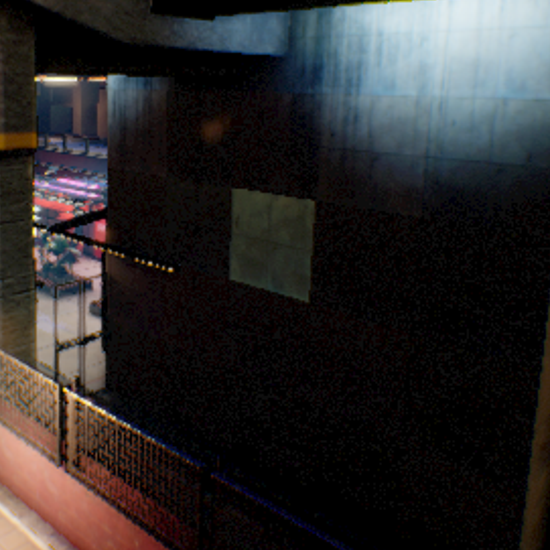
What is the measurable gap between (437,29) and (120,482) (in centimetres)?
1265

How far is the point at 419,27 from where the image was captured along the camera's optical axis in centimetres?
1610

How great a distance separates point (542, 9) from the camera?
1458 cm

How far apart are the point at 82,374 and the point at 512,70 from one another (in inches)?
789

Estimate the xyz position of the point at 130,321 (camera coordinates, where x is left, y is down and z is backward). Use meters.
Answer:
(5.60, 1.70, -24.67)

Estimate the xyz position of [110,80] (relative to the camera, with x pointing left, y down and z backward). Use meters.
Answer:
(6.11, -7.29, -22.82)

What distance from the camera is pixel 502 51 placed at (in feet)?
50.0

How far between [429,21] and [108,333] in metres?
16.3

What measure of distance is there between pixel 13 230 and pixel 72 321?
2075 centimetres

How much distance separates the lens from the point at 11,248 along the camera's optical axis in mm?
13004

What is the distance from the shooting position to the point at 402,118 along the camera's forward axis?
1685cm

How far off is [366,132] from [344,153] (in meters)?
0.85

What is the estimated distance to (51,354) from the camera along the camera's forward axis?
2884cm

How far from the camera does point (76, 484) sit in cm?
859

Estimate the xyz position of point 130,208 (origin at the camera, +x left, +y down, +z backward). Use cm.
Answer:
(539, -254, -2346)

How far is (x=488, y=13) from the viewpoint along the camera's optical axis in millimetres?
15188

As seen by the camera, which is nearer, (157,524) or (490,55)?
(157,524)

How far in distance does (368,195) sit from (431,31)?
4.38 meters

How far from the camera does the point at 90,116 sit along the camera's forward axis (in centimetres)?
7479
